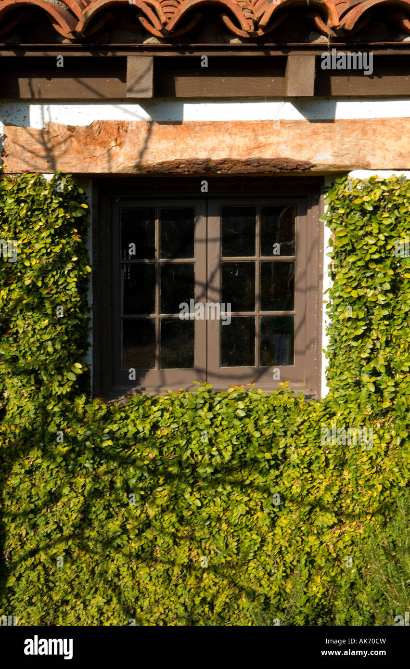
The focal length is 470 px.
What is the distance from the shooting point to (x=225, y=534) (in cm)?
301

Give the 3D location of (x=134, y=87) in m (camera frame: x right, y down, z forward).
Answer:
(-0.44, -1.52, 2.89)

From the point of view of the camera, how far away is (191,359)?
3.33 m

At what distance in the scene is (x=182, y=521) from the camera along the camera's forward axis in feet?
9.91

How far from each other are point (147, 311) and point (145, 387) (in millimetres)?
537

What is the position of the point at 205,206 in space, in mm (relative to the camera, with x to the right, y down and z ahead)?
(5, -887, 3248)

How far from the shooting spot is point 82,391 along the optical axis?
10.2 feet

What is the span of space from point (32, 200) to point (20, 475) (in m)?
1.74

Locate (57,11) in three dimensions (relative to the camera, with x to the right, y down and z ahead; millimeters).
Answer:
(-857, -1885, 2729)

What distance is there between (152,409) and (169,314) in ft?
2.28

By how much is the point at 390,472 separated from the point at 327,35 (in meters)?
2.75

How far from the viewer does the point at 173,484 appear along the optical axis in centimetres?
300

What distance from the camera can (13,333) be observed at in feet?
9.78

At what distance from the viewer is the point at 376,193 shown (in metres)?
2.93

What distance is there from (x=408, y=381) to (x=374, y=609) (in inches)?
55.5

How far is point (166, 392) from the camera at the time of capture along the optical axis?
3.23 meters

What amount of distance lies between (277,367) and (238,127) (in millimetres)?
1621

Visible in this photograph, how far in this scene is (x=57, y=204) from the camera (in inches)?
115
